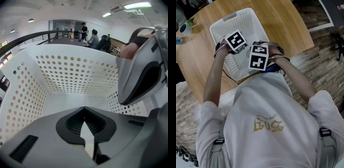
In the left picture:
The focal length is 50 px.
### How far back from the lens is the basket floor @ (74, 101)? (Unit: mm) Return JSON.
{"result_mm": 230}

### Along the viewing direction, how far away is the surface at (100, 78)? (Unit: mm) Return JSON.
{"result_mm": 162}

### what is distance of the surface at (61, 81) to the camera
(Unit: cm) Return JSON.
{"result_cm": 16.7}

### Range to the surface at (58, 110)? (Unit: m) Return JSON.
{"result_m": 0.197}

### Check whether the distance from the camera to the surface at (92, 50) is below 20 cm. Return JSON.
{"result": true}

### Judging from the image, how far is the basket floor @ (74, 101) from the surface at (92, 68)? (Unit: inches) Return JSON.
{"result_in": 7.0}

